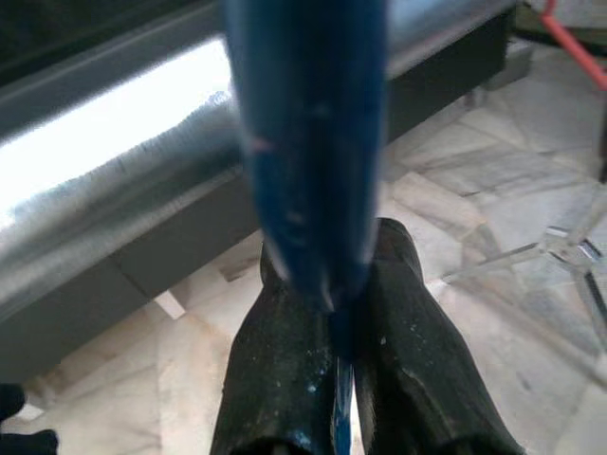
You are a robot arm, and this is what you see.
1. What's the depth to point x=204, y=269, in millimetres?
1082 millimetres
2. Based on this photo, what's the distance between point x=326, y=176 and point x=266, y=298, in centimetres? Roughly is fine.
3 centimetres
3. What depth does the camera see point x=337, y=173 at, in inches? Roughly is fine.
3 inches
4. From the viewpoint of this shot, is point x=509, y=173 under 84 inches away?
yes
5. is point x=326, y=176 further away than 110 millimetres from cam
no
